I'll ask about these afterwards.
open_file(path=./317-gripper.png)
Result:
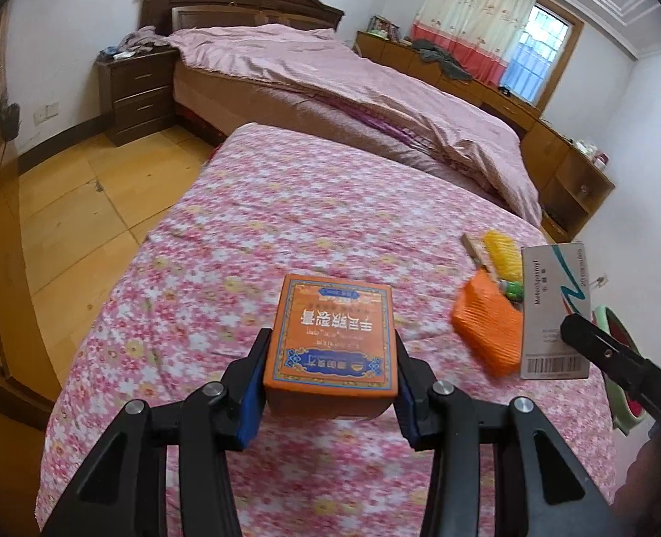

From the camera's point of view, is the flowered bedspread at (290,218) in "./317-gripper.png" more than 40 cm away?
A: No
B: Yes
A
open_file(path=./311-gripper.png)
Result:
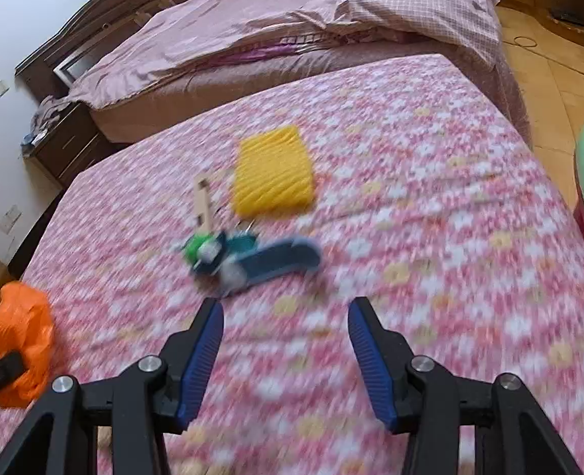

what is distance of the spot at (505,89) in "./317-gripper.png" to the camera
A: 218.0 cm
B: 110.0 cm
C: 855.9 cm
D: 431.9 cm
A
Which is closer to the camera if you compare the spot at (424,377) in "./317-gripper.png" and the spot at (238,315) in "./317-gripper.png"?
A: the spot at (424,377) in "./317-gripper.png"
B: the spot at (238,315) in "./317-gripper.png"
A
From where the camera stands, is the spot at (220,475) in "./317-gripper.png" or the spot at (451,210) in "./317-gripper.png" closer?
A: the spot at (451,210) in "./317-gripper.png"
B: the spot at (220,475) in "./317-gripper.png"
B
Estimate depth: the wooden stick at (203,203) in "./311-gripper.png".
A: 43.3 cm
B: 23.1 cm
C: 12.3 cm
B
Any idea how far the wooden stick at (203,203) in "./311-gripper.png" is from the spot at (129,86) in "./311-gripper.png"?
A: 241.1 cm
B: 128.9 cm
B
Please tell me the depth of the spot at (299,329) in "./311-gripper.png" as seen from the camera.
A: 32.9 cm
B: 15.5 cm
B
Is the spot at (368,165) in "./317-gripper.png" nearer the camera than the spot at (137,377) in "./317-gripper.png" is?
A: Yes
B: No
B
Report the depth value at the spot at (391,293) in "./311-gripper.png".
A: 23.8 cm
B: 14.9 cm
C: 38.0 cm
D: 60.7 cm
B
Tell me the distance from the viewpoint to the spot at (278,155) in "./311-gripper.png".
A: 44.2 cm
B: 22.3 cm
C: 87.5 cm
B
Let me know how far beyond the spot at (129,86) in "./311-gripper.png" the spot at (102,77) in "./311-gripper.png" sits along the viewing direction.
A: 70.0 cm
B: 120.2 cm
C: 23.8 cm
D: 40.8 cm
C
